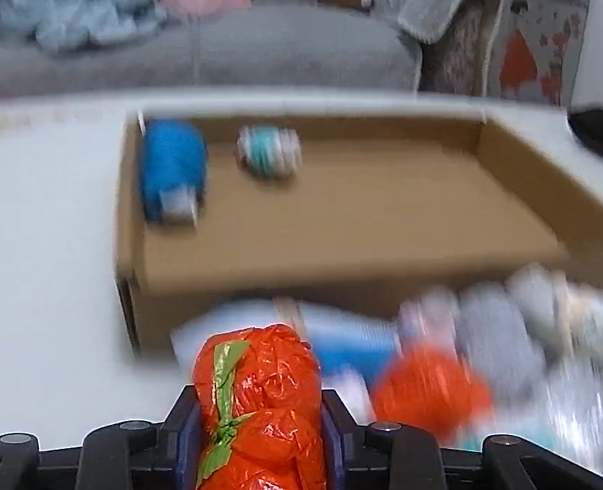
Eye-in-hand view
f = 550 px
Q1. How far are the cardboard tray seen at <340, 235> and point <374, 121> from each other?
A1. 15.4 cm.

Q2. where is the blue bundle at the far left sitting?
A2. it's in the cardboard box, on the left side.

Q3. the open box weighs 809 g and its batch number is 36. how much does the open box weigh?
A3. the open box weighs 809 g.

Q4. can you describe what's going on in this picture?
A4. a black gripper is holding a shiny red-orange bundle with a green strip on it, above a white surface. behind it is a shallow open cardboard box with a couple of small things inside, and more wrapped bundles are piled in front of the box. a grey sofa with some fabric on it is blurry in the background.

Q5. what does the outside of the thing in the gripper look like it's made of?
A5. it looks like crinkly, shiny plastic.

